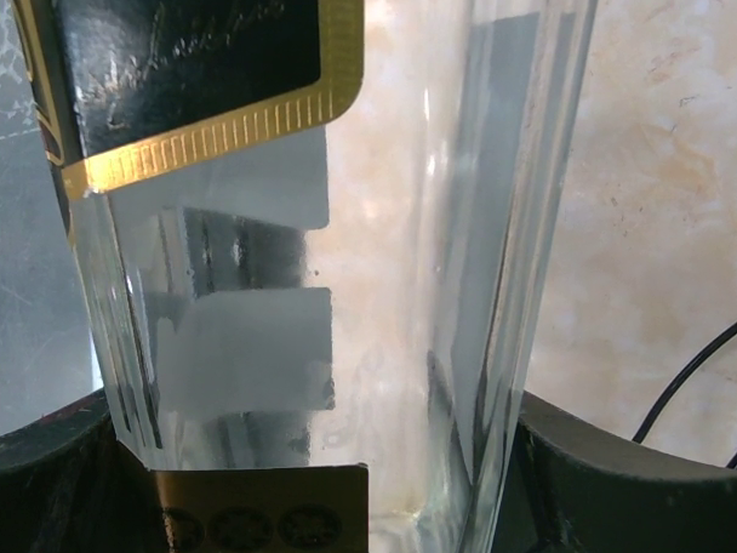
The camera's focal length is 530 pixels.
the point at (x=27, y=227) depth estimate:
36.5 centimeters.
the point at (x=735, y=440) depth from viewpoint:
22.0 centimeters.
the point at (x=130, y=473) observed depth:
8.0 centimeters.
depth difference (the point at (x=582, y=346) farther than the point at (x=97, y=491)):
16.7 centimeters.
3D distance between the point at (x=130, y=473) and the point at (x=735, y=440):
23.5 centimeters.
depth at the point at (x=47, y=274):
35.9 centimeters.
